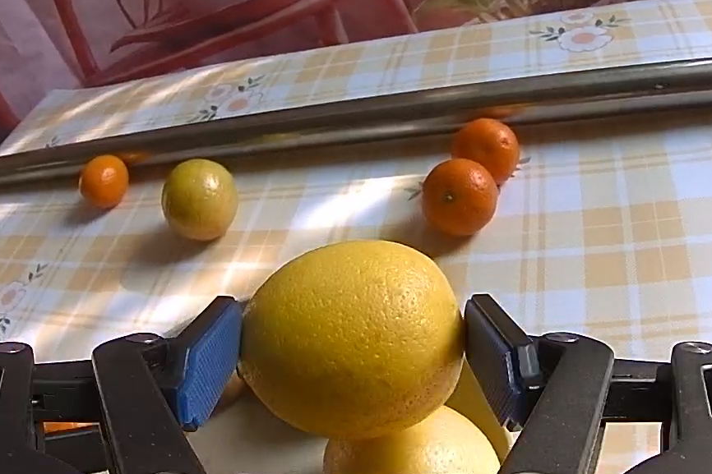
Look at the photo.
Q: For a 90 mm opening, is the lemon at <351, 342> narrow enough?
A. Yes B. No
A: A
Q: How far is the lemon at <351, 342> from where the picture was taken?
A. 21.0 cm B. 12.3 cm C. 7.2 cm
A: B
